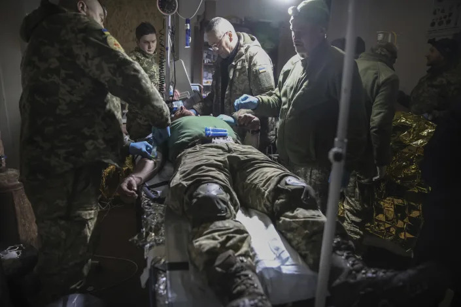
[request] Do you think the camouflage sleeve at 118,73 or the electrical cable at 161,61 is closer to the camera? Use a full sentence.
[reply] Measured from the camera, the closer of the camouflage sleeve at 118,73 and the electrical cable at 161,61 is the camouflage sleeve.
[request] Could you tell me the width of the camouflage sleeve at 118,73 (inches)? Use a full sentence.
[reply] The real width of the camouflage sleeve at 118,73 is roughly 6.5 inches.
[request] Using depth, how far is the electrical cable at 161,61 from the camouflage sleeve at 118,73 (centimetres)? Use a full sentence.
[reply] Going straight from the electrical cable at 161,61 to the camouflage sleeve at 118,73 covers 156.7 centimetres.
